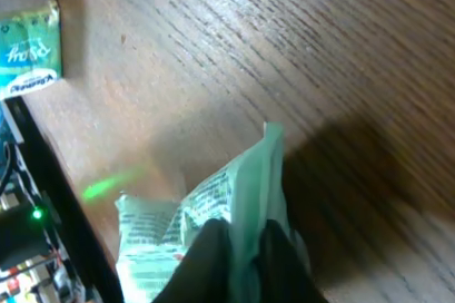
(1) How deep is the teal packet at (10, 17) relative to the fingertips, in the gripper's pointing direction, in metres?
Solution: Looks like 0.148 m.
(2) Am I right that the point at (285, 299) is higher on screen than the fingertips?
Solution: No.
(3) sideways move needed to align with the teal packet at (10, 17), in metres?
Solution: From here, 0.141 m to the left.
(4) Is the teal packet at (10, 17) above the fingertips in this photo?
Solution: Yes.
